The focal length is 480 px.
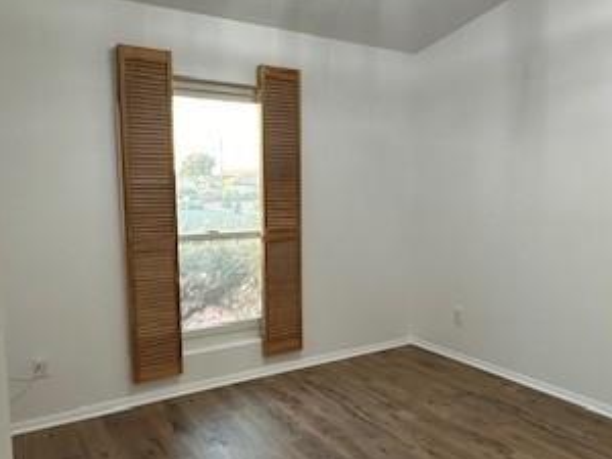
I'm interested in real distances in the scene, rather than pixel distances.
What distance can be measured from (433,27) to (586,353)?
104 inches

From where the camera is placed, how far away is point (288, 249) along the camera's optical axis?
3743 millimetres

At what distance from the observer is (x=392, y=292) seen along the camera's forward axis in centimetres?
428

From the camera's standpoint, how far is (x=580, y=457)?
2.32 meters

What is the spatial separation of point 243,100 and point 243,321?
1.63 m

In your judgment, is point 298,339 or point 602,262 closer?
point 602,262

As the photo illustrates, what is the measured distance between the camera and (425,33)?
3846mm

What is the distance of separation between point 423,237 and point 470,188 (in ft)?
2.26

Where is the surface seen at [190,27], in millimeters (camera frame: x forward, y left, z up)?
(3313, 725, 1320)

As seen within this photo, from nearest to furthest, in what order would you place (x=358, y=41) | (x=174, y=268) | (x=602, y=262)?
(x=602, y=262)
(x=174, y=268)
(x=358, y=41)

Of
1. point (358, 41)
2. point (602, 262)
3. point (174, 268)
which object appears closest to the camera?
point (602, 262)

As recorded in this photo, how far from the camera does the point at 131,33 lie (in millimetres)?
3161

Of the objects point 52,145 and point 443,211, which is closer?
point 52,145

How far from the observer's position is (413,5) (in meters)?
3.41

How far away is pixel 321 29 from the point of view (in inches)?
145

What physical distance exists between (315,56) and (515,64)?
1490mm

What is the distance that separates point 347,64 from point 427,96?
75 centimetres

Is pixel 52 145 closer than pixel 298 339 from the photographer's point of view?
Yes

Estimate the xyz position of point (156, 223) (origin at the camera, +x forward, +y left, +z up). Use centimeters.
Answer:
(324, 94, 3)

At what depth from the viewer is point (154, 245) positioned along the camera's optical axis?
3.25m

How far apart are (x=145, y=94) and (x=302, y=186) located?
1.28 meters

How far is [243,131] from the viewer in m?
3.64

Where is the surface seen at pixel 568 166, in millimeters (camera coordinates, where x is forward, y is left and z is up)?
(2959, -1707, 403)
